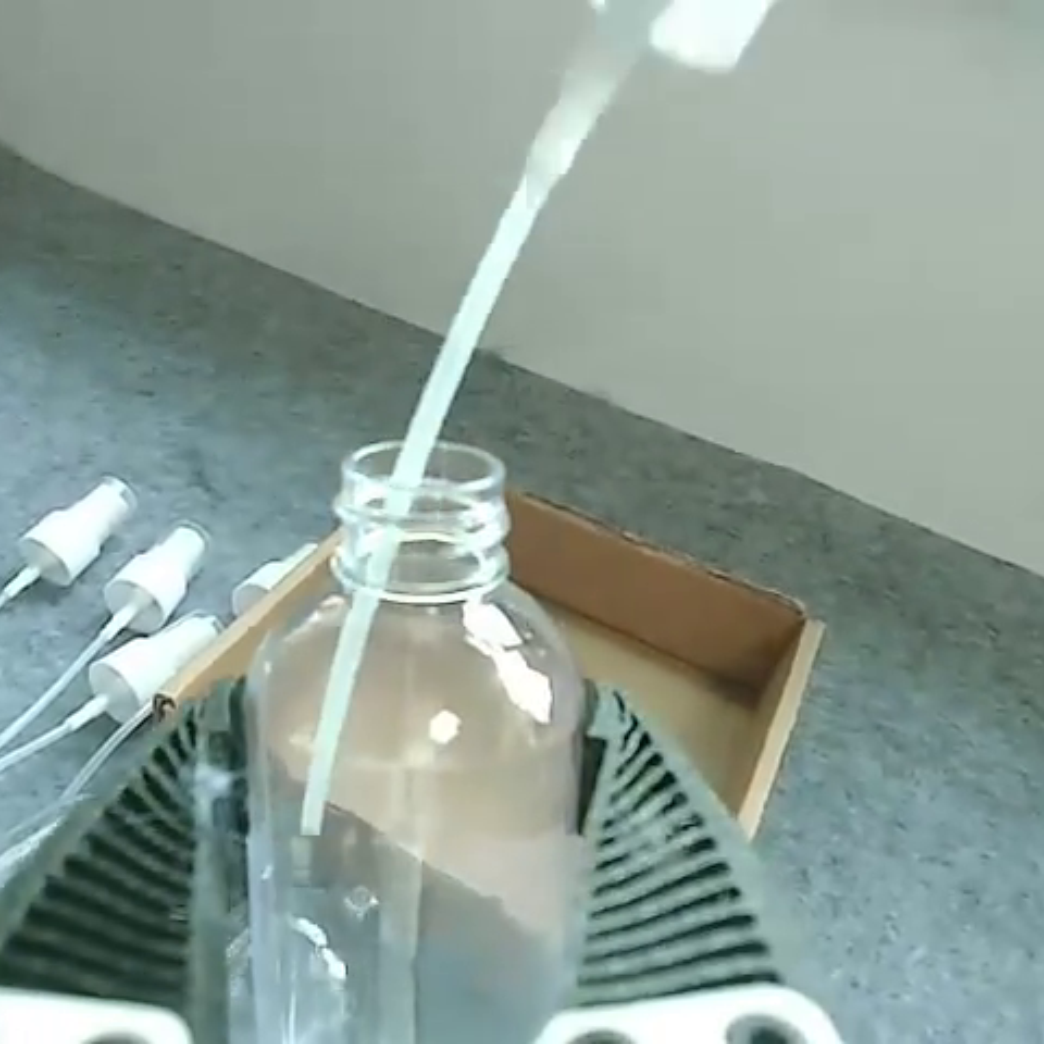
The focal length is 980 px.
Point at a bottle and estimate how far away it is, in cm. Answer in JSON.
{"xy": [418, 923], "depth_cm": 10.9}
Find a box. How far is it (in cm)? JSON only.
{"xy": [710, 653], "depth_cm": 35.3}
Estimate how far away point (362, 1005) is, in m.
0.118
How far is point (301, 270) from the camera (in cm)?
57.9
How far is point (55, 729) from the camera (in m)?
0.296
